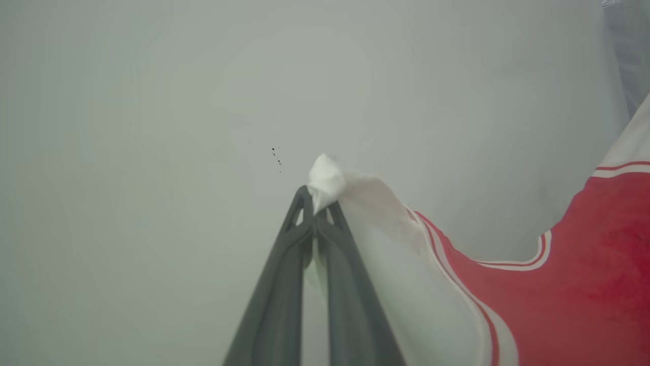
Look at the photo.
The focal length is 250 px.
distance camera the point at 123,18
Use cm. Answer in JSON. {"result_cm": 36.7}
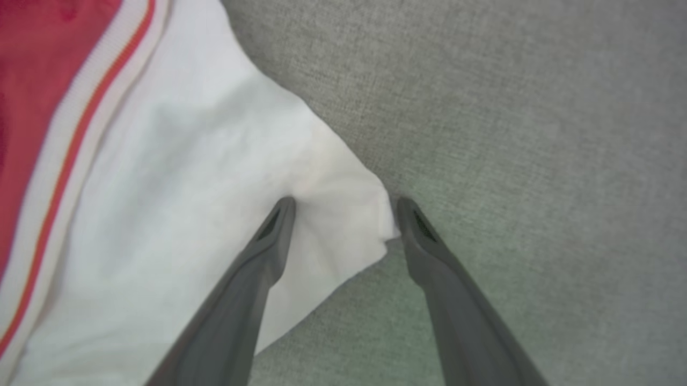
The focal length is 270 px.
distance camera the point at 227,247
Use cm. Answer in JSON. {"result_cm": 9.6}
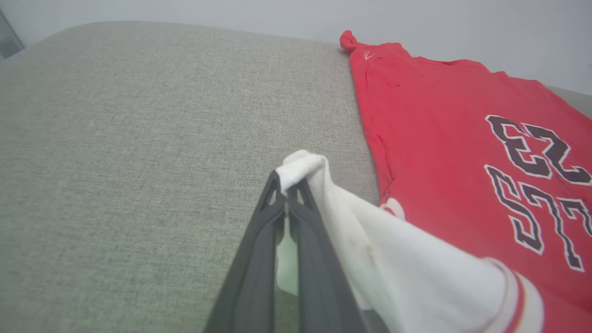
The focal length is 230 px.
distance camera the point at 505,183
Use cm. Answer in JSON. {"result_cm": 17.7}
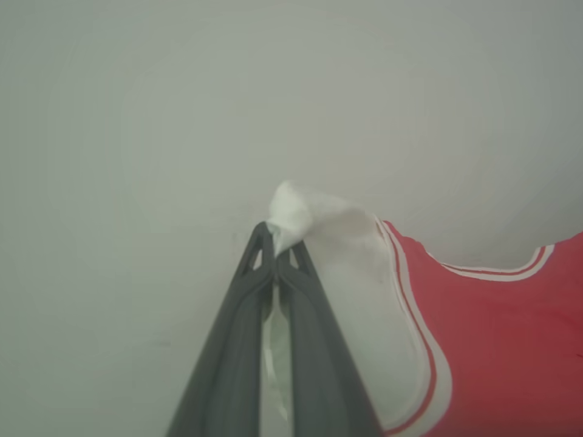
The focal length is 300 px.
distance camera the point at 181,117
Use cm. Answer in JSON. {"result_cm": 27.5}
